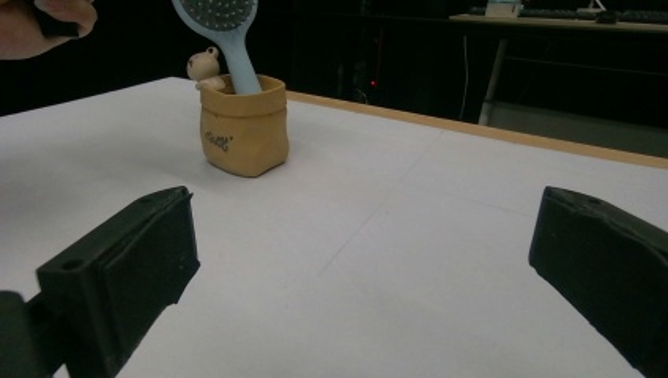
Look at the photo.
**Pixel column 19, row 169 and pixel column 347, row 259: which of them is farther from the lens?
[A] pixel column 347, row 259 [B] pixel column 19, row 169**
B

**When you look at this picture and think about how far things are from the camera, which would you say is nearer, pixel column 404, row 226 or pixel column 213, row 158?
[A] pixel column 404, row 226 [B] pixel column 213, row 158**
A

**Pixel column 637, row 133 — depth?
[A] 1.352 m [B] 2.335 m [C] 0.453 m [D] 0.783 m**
A

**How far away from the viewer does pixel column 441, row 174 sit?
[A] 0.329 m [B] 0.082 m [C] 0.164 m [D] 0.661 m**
A

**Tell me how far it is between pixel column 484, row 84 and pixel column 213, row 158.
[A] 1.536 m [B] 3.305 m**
A

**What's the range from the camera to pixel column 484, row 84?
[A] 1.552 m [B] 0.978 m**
A

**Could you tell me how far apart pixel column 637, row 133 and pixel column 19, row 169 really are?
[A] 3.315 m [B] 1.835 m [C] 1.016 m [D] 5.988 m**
B

